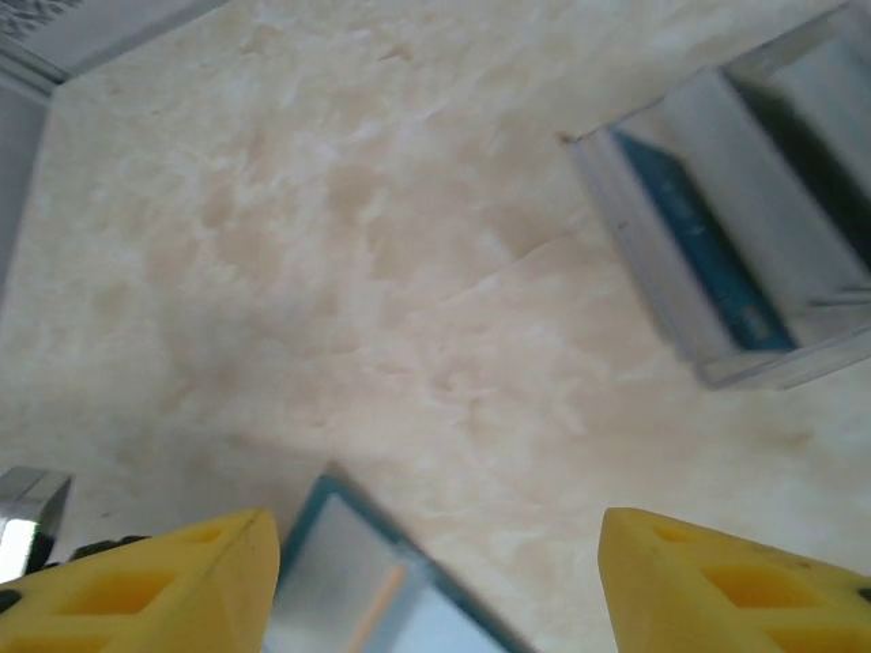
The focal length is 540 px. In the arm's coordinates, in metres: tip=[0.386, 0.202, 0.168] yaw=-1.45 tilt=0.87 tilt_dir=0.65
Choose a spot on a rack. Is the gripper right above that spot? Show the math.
Rack: at (638, 260)
Spot straight below the gripper: (630, 502)
Error right in the picture ≈ 0.026 m
Error up in the picture ≈ 0.074 m
Picture right, in the arm's axes = (cos(yaw), sin(yaw)) = (cos(-1.45), sin(-1.45)) = (0.121, -0.993)
Picture up, in the arm's axes = (-sin(yaw), cos(yaw)) = (0.993, 0.121)
Move = error right * picture right + error up * picture up = 0.026 * (0.121, -0.993) + 0.074 * (0.993, 0.121) = (0.077, -0.017) m
Target = tip + move = (0.386, 0.202) + (0.077, -0.017) = (0.463, 0.185) m
Distance to move = sqrt(0.077^2 + (-0.017)^2) = 0.079 m
Lined up (within 0.02 m)? 0.079 >= 0.02, so no
